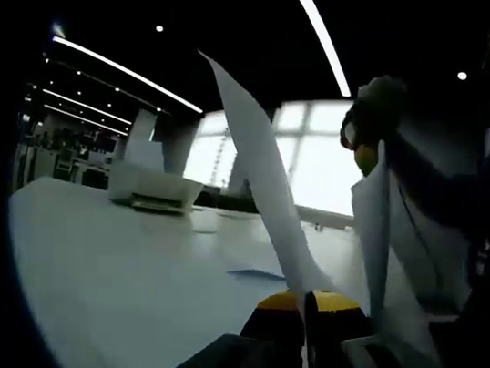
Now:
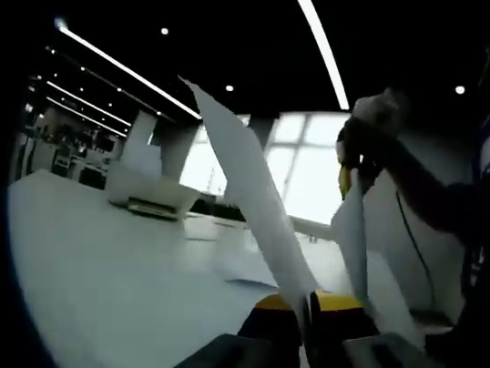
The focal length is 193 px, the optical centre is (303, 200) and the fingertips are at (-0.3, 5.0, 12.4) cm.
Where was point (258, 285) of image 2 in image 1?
[265, 276]
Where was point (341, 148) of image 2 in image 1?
[350, 129]
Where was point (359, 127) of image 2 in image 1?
[366, 108]
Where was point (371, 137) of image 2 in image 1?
[380, 118]
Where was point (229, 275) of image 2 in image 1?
[236, 266]
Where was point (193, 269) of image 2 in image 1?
[200, 263]
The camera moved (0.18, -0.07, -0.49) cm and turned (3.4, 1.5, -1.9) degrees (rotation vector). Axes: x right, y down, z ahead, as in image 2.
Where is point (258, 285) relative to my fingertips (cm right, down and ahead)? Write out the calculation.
In image 1: (265, 276)
Lens distortion: small
With the camera's turn undone = (265, 276) rotated by (-3.4, -1.5, 1.9) degrees = (256, 289)
Parallax in y = 289 - 285 = 4 px, too small to triangulate
Depth ≈ 31.5 cm
Right of the camera ≈ -8.2 cm
Down from the camera ≈ 15.2 cm
Offset = (right, down, depth) - fingertips = (-8.2, 15.2, 31.5) - (-0.3, 5.0, 12.4) = (-7.9, 10.2, 19.1) cm
If I closed now, would that point be between the fingertips? no
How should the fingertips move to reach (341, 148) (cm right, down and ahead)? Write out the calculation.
In image 1: (350, 129)
Lens distortion: small
With the camera's turn undone = (350, 129) rotated by (-3.4, -1.5, 1.9) degrees = (346, 144)
Parallax in x = 346 - 341 = 5 px, too small to triangulate
Depth ≈ 27.1 cm
Right of the camera ≈ 5.5 cm
Down from the camera ≈ -7.7 cm
Offset = (right, down, depth) - fingertips = (5.5, -7.7, 27.1) - (-0.3, 5.0, 12.4) = (5.8, -12.7, 14.7) cm
If I closed now, would that point be between the fingertips? no
